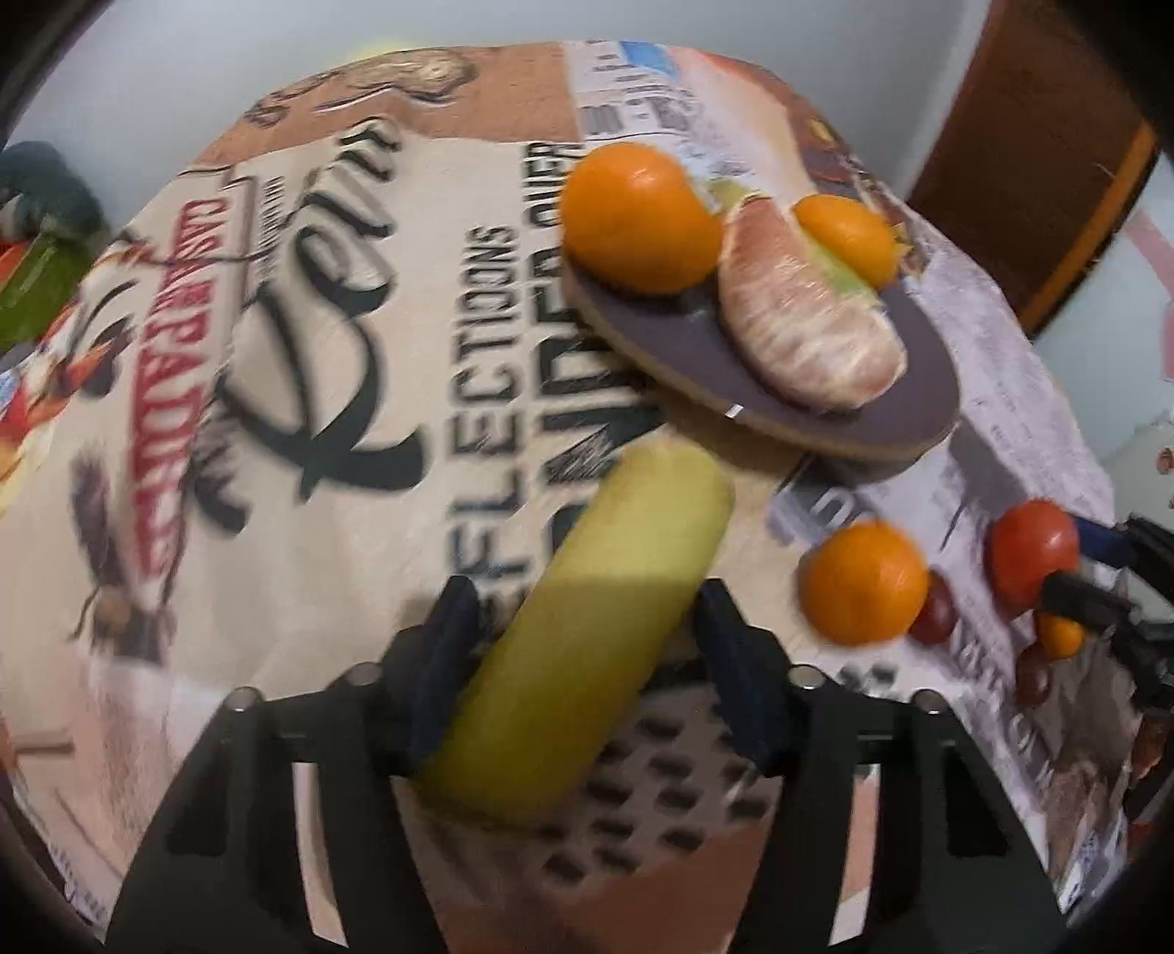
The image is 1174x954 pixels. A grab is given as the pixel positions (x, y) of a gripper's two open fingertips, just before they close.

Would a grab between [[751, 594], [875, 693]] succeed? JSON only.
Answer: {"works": false, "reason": "slips"}

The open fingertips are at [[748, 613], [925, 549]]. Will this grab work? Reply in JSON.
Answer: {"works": true}

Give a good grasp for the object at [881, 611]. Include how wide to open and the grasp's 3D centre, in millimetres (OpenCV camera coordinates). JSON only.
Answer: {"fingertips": [[820, 504], [880, 679]], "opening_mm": 60, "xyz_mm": [81, 36, 118]}

